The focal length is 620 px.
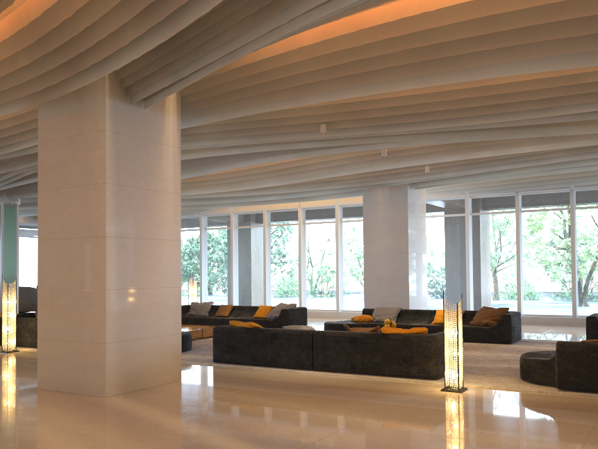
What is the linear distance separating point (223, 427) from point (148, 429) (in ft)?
2.27

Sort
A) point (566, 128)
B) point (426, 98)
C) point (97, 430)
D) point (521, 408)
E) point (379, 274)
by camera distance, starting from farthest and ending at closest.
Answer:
point (379, 274), point (566, 128), point (426, 98), point (521, 408), point (97, 430)

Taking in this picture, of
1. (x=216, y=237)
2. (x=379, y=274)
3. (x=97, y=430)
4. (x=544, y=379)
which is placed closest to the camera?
(x=97, y=430)

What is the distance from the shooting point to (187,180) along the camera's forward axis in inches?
627

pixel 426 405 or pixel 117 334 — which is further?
pixel 117 334

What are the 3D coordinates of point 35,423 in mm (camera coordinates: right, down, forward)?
(-2536, 1923, 6032)

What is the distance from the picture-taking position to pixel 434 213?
1758 cm

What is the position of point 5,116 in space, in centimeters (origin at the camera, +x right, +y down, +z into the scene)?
(-450, -165, 987)

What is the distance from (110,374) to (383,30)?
4.95 m

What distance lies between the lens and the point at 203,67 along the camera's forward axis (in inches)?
261

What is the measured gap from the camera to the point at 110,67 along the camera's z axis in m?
6.54

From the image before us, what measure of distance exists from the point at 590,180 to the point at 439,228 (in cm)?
429

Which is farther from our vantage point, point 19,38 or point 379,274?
point 379,274

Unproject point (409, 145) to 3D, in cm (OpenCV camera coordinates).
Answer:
(184, -131, 1021)

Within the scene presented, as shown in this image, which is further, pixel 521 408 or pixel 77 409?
pixel 77 409

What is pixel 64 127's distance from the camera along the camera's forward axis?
7.88m

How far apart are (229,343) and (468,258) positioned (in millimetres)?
9236

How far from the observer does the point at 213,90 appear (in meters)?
8.23

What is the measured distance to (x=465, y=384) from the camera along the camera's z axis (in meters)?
7.48

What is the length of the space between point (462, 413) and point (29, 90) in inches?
243

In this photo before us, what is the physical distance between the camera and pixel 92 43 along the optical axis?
6.24m

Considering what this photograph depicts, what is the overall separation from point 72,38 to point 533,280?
43.1ft

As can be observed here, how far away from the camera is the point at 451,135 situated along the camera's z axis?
31.5 ft
